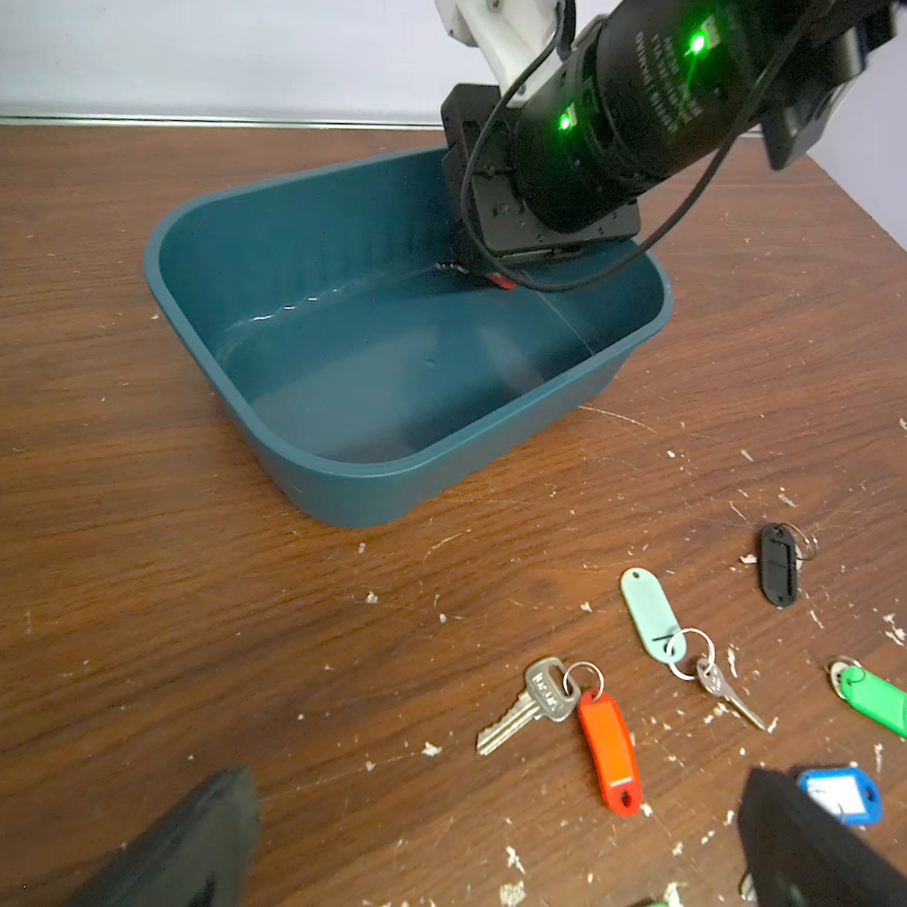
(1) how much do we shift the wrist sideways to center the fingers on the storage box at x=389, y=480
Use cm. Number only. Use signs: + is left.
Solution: 3.8
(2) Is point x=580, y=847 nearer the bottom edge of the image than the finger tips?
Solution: yes
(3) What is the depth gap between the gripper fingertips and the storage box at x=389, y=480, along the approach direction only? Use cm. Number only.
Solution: 11.5
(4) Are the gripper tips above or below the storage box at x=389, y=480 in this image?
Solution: below
